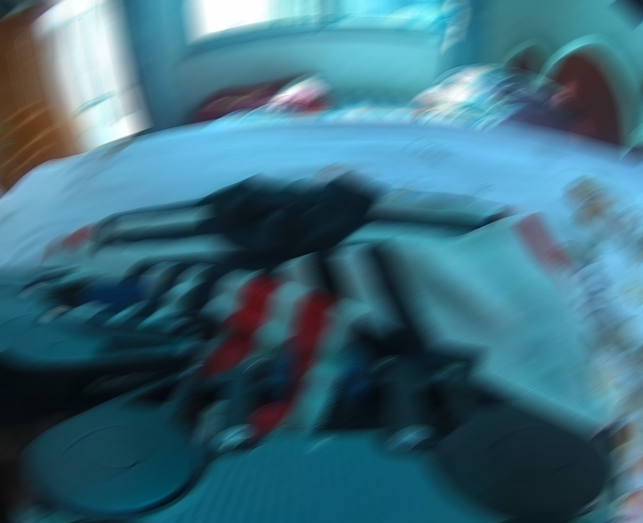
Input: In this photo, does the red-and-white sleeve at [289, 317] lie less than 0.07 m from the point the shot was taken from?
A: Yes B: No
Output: B
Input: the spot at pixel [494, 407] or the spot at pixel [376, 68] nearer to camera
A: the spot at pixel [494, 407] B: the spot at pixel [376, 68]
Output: A
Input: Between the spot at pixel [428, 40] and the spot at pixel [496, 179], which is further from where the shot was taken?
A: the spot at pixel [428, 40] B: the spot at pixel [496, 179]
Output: A
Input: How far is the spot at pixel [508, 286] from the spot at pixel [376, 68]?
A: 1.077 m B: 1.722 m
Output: B
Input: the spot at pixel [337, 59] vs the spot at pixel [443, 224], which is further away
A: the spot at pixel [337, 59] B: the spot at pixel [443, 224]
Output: A
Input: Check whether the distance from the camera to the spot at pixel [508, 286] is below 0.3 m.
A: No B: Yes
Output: B
